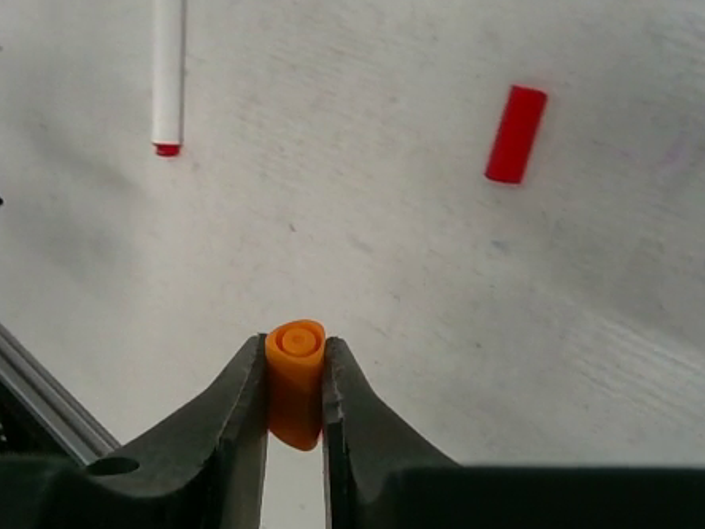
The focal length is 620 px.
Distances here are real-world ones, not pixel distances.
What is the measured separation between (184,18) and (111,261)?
0.492 ft

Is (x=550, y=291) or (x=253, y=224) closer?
(x=550, y=291)

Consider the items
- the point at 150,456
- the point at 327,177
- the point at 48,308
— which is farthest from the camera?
the point at 48,308

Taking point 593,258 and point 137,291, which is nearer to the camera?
point 593,258

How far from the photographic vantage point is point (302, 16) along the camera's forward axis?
253 millimetres

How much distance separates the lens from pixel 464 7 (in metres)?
0.21

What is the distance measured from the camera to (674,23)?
179mm

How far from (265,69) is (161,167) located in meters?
0.09

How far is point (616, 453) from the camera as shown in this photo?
210 millimetres

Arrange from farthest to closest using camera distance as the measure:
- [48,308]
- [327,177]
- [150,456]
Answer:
[48,308] > [327,177] > [150,456]

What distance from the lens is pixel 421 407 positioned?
0.833 feet

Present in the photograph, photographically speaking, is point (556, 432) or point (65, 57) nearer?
point (556, 432)

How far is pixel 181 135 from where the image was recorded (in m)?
0.31

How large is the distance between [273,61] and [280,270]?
9.1 centimetres

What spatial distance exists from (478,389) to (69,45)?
29.5cm

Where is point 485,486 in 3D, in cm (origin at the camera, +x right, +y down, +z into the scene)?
(0.7, 1.2, 3.4)

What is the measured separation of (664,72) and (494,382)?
11.6 cm

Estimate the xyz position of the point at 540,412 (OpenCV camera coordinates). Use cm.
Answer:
(6.7, 5.3, 22.3)

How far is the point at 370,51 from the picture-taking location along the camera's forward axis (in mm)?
237

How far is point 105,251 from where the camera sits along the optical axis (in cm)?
36.8

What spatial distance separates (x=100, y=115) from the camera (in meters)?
0.34

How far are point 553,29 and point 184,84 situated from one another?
6.99 inches

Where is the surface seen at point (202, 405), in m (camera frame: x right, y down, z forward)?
(-0.024, 0.023, 0.099)
